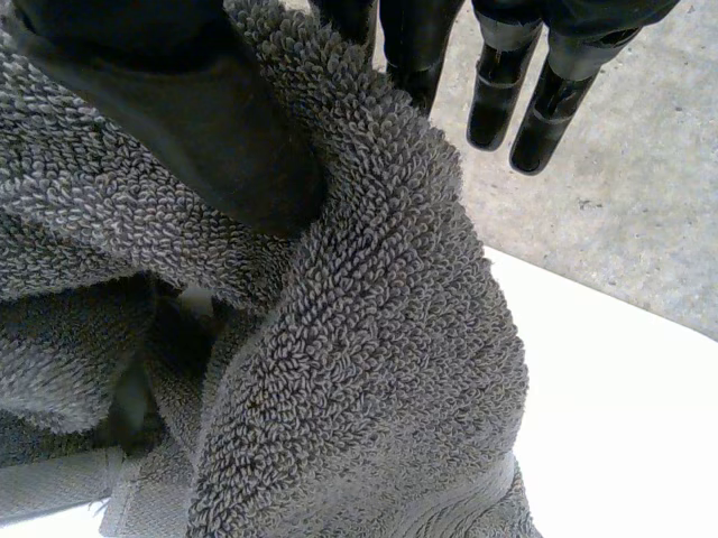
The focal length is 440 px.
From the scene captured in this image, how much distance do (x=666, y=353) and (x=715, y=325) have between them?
14.4 cm

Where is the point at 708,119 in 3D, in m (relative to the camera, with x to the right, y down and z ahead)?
(0.421, -0.174, 0.521)

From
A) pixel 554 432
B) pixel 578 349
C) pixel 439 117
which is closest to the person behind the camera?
pixel 554 432

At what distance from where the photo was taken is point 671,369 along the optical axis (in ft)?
1.563

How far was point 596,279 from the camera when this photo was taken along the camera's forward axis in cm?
61.9

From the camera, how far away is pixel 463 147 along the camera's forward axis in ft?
2.058

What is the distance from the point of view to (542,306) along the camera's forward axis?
527 mm

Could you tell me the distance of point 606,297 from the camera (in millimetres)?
610

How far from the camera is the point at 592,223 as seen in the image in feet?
1.967

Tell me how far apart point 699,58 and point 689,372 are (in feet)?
1.180

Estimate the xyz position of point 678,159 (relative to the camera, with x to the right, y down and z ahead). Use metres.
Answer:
(0.401, -0.131, 0.543)

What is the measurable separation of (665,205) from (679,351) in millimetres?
185

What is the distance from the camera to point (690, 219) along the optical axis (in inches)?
21.96

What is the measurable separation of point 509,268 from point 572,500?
346 millimetres

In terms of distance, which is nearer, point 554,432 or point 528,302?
point 554,432

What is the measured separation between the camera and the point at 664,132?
1.770ft

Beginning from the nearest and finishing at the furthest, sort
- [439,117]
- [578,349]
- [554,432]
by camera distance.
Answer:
[554,432], [578,349], [439,117]

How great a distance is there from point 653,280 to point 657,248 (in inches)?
1.80

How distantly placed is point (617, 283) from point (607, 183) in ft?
0.462

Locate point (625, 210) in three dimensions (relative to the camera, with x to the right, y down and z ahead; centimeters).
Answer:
(35.8, -7.3, 58.1)

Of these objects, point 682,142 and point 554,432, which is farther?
point 682,142

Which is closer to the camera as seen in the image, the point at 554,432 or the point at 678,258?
the point at 554,432

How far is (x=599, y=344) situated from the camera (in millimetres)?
481
